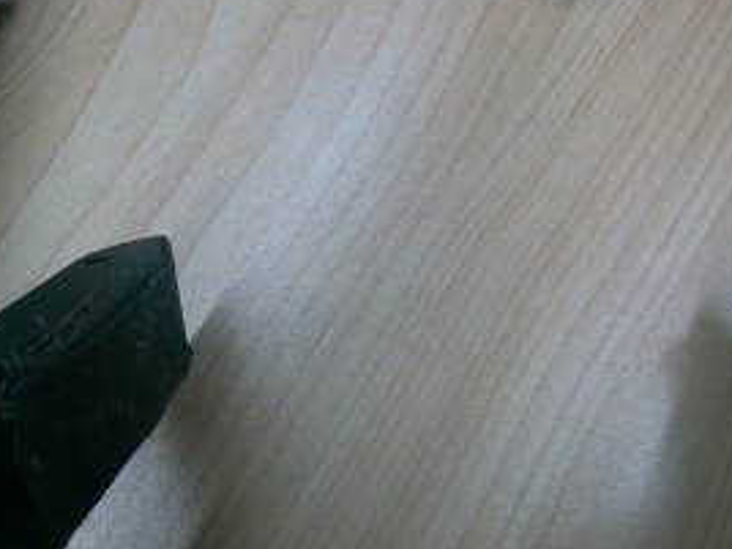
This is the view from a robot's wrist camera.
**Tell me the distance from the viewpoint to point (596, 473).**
8.7 cm.

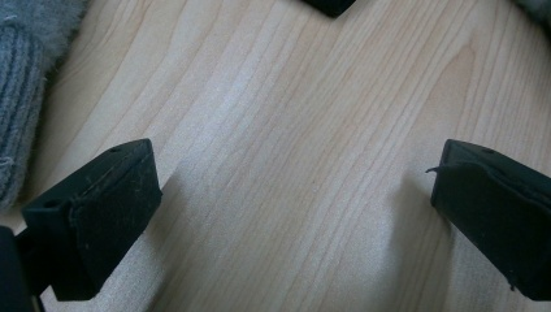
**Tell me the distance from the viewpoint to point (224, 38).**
12.2 cm.

